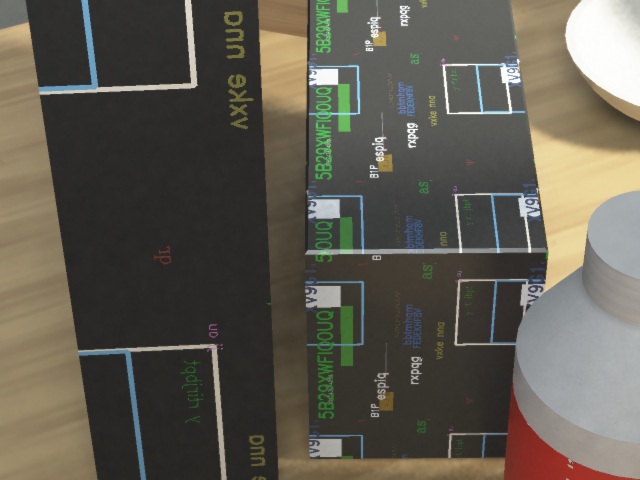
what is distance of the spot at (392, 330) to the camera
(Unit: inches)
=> 17.0 in from the camera.
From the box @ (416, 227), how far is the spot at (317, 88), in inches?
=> Estimated: 2.5 in.
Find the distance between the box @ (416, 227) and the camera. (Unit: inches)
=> 16.6 in.
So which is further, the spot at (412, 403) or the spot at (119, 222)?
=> the spot at (412, 403)
